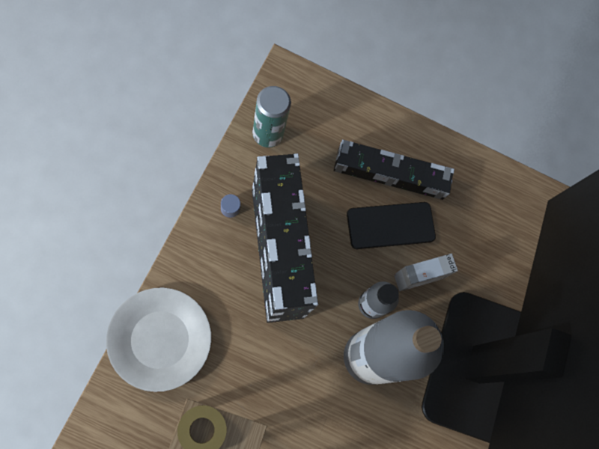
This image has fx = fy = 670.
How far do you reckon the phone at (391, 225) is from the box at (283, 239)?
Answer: Approximately 25.9 centimetres
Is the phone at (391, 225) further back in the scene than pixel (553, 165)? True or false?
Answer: False
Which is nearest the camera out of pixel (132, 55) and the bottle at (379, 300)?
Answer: The bottle at (379, 300)
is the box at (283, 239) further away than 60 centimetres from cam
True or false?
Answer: True
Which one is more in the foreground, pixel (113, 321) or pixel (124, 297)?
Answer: Pixel (113, 321)
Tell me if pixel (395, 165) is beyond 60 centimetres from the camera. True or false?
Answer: True
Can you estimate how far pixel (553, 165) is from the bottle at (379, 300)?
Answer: Approximately 137.5 centimetres
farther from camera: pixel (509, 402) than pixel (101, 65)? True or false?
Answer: False
